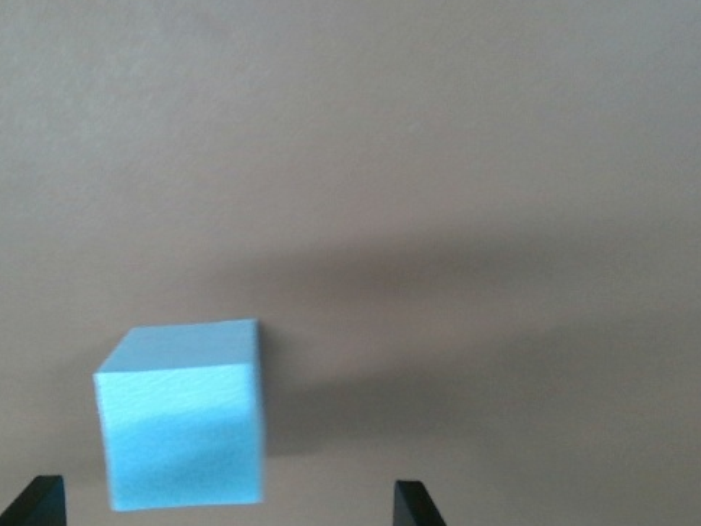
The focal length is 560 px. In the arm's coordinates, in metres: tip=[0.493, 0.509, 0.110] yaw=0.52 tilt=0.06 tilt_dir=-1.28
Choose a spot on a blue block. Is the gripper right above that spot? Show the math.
Blue block: at (178, 386)
Going straight down, the gripper lands at: (241, 431)
Gap right in the image ≈ -0.022 m
Gap up in the image ≈ 0.017 m
Image right, in the arm's axes = (cos(yaw), sin(yaw)) = (cos(0.52), sin(0.52)) = (0.868, 0.497)
Image up, in the arm's axes = (-sin(yaw), cos(yaw)) = (-0.497, 0.868)
Move = gap right · image right + gap up · image up = -0.022 · (0.868, 0.497) + 0.017 · (-0.497, 0.868) = (-0.028, 0.004) m
New position = tip + move = (0.493, 0.509) + (-0.028, 0.004) = (0.465, 0.513) m
Length of the move = √((-0.028)² + 0.004²) = 0.028 m
Lined up (within 0.02 m)? 0.028 ≥ 0.02, so no
